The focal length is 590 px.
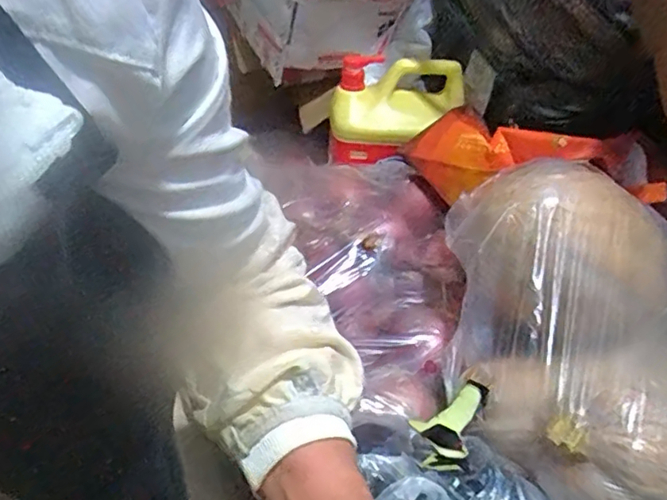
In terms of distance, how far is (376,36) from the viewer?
98.0cm

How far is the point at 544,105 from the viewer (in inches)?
32.87

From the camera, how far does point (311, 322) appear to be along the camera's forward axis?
36.3cm

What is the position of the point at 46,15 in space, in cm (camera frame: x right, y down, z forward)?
(-8.4, -6.9, 17.2)

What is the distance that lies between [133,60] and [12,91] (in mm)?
47

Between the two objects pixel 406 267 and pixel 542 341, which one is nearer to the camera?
pixel 542 341

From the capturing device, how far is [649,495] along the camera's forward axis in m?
0.40

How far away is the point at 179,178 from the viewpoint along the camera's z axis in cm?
26.7

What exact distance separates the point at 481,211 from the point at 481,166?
3.94 inches

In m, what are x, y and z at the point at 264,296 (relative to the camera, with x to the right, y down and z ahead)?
(-0.043, 0.029, 0.362)

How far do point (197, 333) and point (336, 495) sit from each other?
0.12 m

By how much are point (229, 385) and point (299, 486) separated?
69 mm

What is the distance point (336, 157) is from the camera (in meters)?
0.95

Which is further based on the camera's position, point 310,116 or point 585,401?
point 310,116

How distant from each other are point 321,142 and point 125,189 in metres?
0.83

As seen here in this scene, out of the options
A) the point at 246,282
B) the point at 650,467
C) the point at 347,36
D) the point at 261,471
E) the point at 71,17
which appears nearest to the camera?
the point at 71,17

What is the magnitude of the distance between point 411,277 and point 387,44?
48.0 cm

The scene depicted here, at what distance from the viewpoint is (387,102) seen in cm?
89.6

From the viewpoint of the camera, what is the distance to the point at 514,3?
809 mm

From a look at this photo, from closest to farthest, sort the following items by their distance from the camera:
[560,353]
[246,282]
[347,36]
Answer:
[246,282] < [560,353] < [347,36]

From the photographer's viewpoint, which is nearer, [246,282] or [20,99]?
[20,99]

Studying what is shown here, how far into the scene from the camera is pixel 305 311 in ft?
1.21

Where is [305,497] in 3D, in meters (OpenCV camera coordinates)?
(-0.015, 0.128, 0.302)
